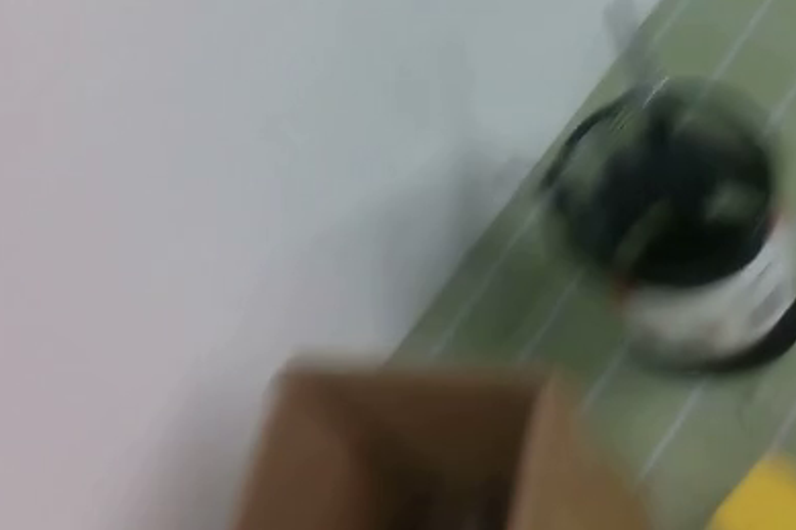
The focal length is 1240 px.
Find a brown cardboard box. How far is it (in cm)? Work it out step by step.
Pixel: (369, 465)
Edge pixels: (246, 486), (625, 486)
Size in the image = 625 - 246 = 379 px
Real size: about 13.9 cm
Depth = focal length * real size / size in the image = 1240 * 13.9 / 379 = 45.5 cm
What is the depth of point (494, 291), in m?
0.593
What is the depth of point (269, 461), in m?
0.428
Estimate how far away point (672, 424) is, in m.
0.525
